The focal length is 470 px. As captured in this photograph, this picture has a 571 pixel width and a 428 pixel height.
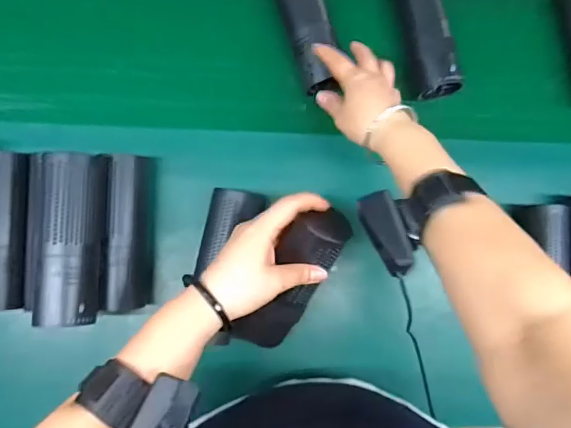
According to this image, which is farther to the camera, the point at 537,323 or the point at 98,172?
the point at 98,172

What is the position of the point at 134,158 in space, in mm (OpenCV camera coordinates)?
(-161, -60, 520)

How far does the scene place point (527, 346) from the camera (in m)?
0.283

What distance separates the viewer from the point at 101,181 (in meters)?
0.493

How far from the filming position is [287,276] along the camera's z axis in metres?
0.408

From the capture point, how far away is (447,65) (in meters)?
0.537

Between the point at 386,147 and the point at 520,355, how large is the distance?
0.676 feet

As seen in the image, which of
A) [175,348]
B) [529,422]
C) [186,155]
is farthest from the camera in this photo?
[186,155]

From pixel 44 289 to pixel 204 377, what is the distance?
0.646 feet

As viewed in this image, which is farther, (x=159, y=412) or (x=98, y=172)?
(x=98, y=172)

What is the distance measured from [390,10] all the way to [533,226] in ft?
1.066

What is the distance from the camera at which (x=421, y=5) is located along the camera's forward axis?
1.793 feet

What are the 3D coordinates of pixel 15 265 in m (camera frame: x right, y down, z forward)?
(-0.276, 0.053, 0.503)

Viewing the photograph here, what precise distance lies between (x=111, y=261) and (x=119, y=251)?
0.013 meters

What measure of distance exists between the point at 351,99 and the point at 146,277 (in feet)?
0.962

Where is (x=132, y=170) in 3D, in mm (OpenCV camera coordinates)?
(-163, -46, 516)

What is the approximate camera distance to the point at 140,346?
352 mm

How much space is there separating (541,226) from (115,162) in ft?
1.557

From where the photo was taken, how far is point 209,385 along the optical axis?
1.797 ft

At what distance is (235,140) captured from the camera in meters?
0.706

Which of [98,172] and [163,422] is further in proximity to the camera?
[98,172]

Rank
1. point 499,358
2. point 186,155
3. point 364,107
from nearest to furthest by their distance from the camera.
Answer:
point 499,358
point 364,107
point 186,155

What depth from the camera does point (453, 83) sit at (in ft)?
1.756
